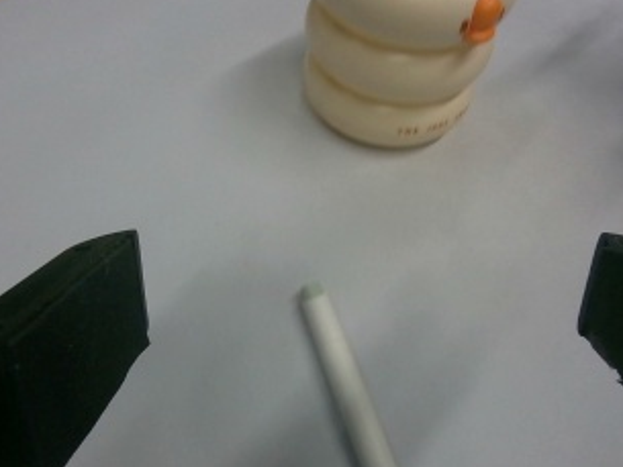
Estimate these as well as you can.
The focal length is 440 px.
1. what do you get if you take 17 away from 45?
45 minus 17 is 28.
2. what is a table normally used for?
it's normally used for holding things up on a flat surface while you eat or work.
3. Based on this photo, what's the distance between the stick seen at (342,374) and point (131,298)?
125 millimetres
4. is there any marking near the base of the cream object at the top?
yes, there's a bit of small dark lettering near its base.
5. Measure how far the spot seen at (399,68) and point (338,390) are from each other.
151 millimetres
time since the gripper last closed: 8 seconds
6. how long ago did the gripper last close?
8 seconds ago
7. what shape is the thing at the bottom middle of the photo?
it's long, thin and rounded, like a rod.
